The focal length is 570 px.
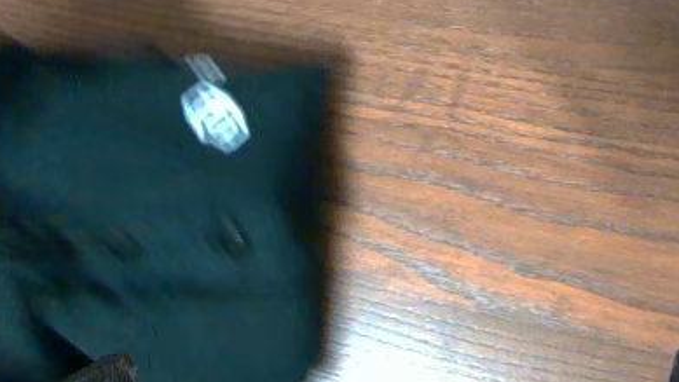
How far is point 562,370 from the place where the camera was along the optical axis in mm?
239

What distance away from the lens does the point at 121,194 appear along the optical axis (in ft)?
1.001

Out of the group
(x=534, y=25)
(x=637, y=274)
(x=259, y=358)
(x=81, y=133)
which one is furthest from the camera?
(x=81, y=133)

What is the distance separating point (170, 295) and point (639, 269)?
22.6 centimetres

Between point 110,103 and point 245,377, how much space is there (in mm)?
154

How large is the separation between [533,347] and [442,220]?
0.231 ft

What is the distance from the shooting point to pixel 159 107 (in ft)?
0.957

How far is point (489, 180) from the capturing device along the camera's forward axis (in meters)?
0.259

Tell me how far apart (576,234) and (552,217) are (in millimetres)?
13

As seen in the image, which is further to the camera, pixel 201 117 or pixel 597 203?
pixel 201 117

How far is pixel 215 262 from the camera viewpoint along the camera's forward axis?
0.289 metres

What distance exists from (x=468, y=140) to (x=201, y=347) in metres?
0.167

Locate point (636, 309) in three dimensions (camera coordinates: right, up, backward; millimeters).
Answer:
(128, -51, -231)

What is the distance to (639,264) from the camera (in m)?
0.232

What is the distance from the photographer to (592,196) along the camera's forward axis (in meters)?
0.242

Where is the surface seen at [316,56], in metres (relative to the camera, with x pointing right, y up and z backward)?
(-0.011, 0.070, -0.297)

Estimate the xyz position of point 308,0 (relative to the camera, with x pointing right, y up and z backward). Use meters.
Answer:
(-0.016, 0.101, -0.302)

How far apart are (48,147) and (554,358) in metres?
0.276

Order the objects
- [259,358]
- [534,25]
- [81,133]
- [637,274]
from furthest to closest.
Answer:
[81,133] > [259,358] > [534,25] > [637,274]

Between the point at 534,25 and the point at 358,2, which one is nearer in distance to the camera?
the point at 534,25

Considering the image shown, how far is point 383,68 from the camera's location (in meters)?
0.283

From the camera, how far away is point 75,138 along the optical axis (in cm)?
31.0

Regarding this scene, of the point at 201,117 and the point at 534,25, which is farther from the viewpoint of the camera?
the point at 201,117
